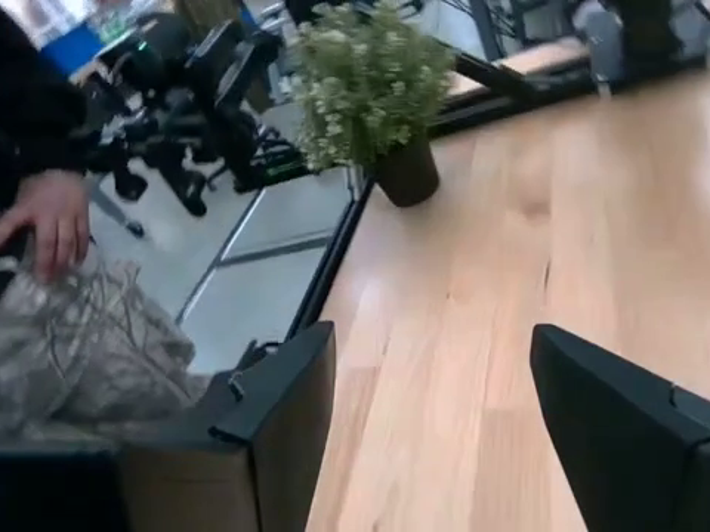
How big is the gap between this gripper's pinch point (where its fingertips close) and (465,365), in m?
0.28

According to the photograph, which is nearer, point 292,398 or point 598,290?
point 292,398

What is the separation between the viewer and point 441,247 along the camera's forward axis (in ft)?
1.60

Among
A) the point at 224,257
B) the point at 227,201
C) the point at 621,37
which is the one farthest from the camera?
the point at 227,201

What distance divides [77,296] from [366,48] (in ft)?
1.65

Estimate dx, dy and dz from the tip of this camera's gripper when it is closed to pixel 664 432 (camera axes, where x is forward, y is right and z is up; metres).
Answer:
(-0.049, 0.021, -0.004)

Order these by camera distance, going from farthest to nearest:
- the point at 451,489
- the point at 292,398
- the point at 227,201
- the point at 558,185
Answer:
the point at 227,201
the point at 558,185
the point at 451,489
the point at 292,398

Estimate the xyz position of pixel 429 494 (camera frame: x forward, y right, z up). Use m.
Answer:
(0.311, 0.050, -0.150)

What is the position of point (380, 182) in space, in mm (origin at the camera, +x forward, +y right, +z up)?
(558, 31, 97)

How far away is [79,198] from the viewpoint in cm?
66.0

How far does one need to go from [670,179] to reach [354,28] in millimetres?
317

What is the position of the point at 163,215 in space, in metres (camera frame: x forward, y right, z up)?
(3.705, -1.421, 0.382)

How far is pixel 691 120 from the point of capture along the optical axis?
43.6 centimetres

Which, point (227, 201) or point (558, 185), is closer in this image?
point (558, 185)

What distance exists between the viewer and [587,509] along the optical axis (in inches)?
3.14

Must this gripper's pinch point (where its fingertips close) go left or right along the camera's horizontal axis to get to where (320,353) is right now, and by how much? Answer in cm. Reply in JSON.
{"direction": "left", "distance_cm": 2.6}

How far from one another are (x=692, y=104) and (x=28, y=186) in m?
0.77

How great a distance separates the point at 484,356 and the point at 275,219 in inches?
96.60

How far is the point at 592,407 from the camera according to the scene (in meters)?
0.08

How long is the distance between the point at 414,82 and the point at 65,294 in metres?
0.52

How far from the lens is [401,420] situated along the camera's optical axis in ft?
1.19

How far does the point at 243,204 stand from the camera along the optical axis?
10.321 feet

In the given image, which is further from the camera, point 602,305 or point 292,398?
point 602,305

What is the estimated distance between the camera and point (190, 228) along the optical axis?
3.28 meters

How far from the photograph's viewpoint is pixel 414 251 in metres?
0.50

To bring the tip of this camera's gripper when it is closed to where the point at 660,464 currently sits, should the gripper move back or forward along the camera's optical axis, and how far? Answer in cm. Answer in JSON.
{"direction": "back", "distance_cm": 4.8}

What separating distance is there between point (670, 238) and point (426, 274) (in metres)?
0.21
